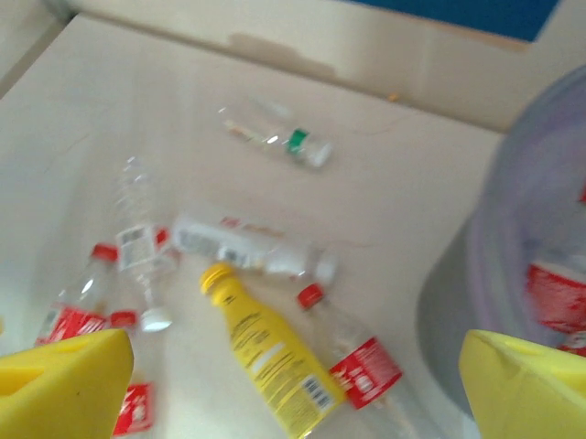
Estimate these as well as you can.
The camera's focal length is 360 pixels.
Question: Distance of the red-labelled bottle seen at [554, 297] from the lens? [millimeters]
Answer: around 308mm

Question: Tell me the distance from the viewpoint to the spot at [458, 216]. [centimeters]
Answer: around 45.8cm

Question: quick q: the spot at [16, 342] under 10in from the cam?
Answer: no

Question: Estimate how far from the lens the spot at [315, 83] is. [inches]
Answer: around 22.3in

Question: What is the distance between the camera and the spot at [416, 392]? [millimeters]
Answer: around 387mm

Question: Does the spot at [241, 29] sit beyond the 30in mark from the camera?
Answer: no

